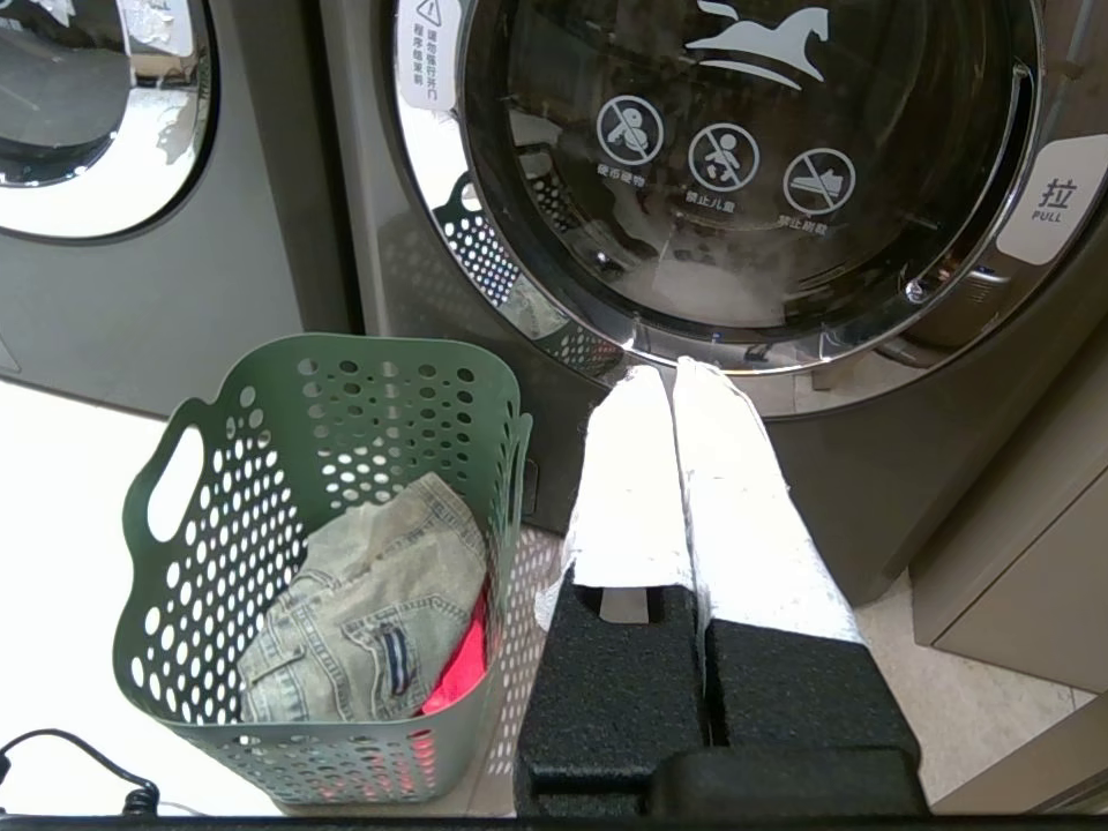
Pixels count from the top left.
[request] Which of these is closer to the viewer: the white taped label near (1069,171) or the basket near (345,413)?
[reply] That would be the white taped label.
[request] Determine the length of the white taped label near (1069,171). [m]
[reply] Around 0.091 m long.
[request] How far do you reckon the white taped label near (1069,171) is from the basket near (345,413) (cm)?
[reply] About 67.6 cm, straight-line.
